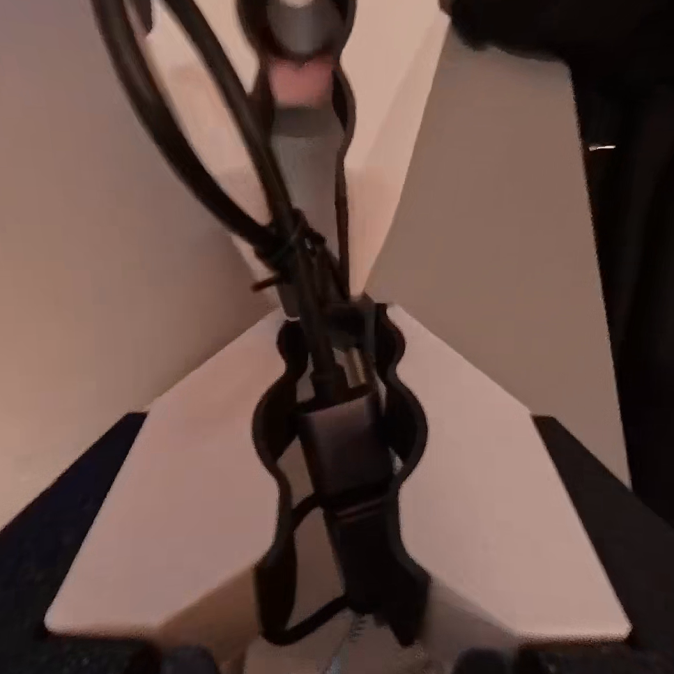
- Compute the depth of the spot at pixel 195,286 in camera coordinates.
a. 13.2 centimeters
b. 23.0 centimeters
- b
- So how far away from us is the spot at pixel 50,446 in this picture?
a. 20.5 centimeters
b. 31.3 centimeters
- a
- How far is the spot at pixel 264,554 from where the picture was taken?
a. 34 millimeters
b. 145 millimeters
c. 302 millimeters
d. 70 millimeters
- d
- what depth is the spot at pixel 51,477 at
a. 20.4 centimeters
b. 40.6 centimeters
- a
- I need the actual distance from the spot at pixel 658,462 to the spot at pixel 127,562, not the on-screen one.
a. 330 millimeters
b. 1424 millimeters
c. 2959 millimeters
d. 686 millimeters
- a
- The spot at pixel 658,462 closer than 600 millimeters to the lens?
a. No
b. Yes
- b
